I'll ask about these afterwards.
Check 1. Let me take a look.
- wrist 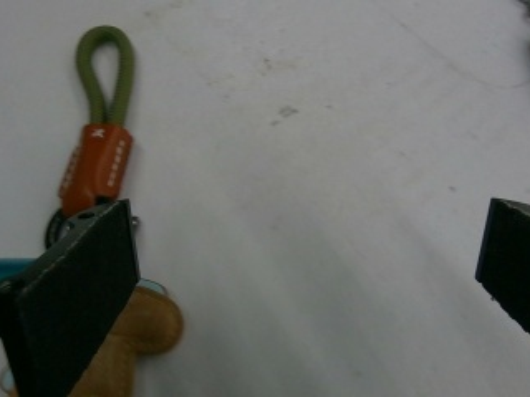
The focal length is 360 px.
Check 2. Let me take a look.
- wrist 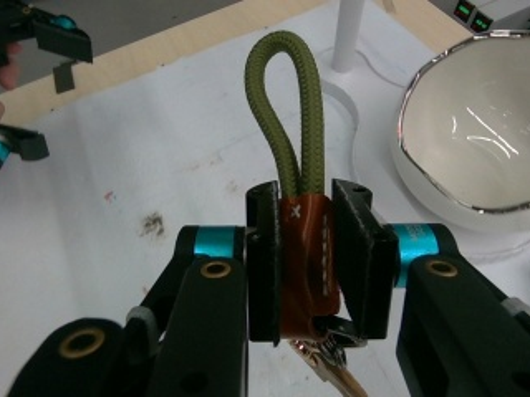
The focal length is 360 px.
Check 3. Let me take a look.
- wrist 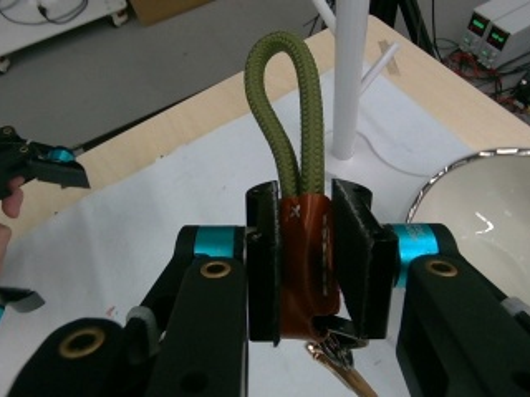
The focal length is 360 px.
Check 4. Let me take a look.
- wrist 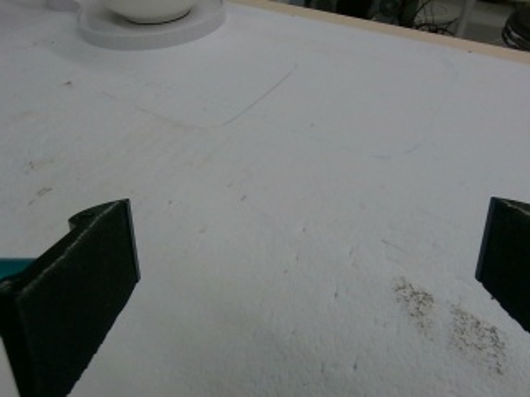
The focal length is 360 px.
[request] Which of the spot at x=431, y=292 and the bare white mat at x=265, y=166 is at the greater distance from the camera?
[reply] bare white mat at x=265, y=166
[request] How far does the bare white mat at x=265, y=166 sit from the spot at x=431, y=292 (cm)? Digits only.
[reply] 12.3
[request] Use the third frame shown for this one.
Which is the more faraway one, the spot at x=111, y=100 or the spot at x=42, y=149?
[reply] spot at x=111, y=100
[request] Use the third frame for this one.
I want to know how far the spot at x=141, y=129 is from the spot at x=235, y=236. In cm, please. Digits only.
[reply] 39.8
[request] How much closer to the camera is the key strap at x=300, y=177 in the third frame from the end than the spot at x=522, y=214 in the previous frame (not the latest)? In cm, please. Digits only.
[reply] 14.5
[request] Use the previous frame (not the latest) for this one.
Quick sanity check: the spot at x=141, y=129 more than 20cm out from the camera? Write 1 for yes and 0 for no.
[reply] 1
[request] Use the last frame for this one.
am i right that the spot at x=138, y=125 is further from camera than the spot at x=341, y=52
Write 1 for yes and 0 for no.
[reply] 0
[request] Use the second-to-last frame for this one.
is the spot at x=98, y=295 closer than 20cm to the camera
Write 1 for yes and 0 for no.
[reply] 0
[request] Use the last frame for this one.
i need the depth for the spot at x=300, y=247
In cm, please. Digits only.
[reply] 19.1
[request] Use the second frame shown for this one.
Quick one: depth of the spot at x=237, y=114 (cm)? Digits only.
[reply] 35.4
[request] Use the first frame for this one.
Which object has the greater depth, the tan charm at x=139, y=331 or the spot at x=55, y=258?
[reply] tan charm at x=139, y=331
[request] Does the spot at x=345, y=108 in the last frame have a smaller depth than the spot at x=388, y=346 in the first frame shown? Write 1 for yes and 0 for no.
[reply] 0
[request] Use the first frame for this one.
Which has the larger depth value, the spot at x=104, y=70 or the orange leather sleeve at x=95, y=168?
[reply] spot at x=104, y=70
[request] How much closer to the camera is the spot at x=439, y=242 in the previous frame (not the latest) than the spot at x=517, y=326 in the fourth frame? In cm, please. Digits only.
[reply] 8.0
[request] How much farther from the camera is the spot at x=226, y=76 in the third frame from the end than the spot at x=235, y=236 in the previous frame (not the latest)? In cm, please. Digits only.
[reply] 29.8
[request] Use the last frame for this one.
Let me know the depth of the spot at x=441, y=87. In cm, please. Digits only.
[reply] 30.2
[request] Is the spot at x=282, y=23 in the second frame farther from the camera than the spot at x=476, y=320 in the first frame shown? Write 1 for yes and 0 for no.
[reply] 1
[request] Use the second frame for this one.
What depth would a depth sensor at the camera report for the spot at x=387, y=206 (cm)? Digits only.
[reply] 28.2
